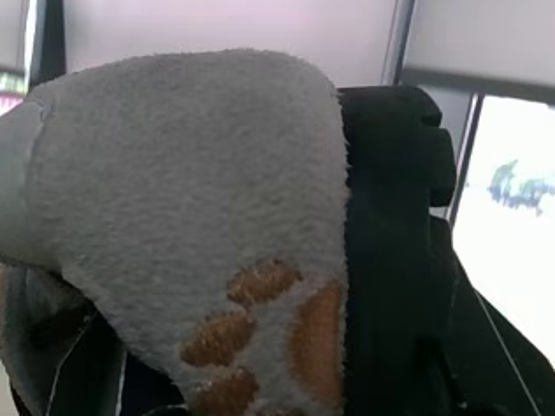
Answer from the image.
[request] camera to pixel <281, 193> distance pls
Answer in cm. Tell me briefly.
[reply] It's roughly 6 centimeters from the lens.
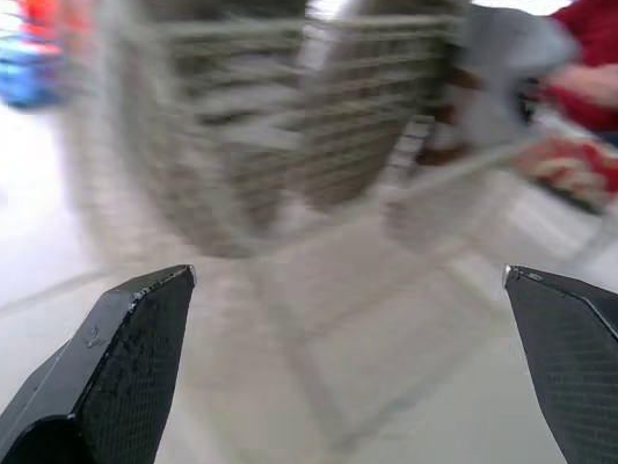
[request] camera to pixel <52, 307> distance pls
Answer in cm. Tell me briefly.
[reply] It's roughly 26 centimeters from the lens.
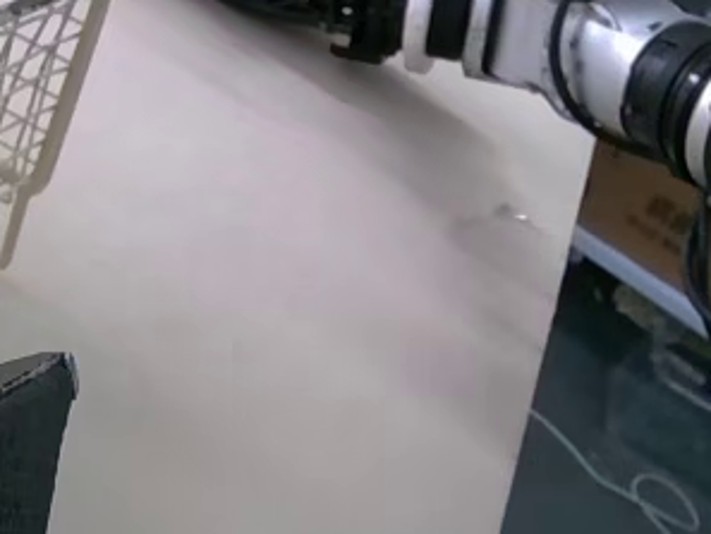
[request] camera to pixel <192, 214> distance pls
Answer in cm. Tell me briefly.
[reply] It's roughly 37 centimeters from the lens.
